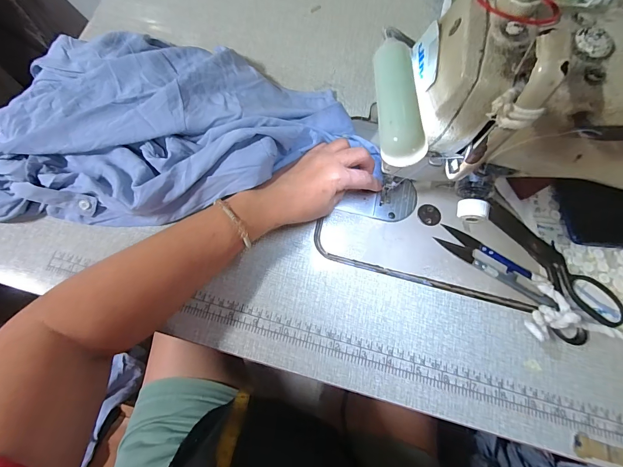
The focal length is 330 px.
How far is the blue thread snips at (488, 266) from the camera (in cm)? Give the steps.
Edge pixels: (439, 238), (554, 307)
True size ≈ 13.6 cm
Size in pixels = √((554 − 439)² + (307 − 238)²) = 134 px
Depth = focal length × true size / size in pixels = 330 × 13.6 / 134 = 33.5 cm
